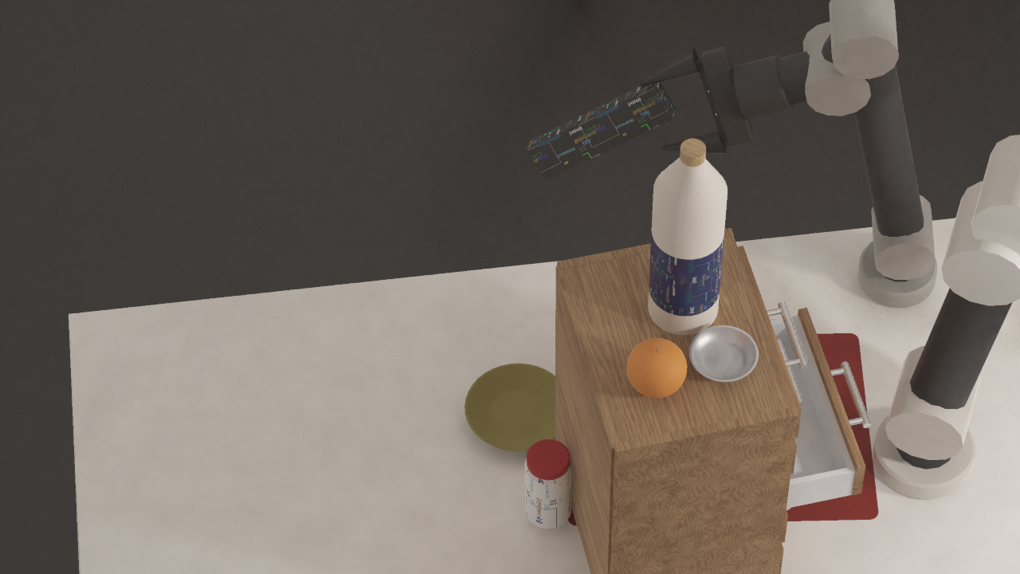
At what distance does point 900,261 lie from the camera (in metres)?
3.98

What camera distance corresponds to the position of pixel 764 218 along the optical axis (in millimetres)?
5137

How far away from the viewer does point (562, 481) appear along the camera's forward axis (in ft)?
12.32

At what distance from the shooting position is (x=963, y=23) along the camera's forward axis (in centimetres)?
541.6

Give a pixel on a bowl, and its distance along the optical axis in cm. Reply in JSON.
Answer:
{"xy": [723, 353], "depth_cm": 349.1}

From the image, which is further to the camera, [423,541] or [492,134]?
[492,134]

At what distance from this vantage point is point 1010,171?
11.093 feet

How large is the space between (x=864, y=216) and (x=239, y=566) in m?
1.74

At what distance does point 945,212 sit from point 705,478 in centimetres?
176.5

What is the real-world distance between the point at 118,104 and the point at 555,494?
6.058 ft

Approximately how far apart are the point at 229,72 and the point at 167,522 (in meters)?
1.67

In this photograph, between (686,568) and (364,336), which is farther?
(364,336)

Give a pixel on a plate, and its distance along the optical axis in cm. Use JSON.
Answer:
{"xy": [512, 406], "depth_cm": 396.1}

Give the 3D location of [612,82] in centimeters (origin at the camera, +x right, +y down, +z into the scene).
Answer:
(19.3, -38.6, 533.7)

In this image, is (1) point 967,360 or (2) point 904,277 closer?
(1) point 967,360

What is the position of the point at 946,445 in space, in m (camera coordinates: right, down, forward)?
(0.581, 0.211, 3.765)

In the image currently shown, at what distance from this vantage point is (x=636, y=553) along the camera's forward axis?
3.61 metres

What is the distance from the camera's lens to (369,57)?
538.1cm

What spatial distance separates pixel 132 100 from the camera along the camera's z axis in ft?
17.47
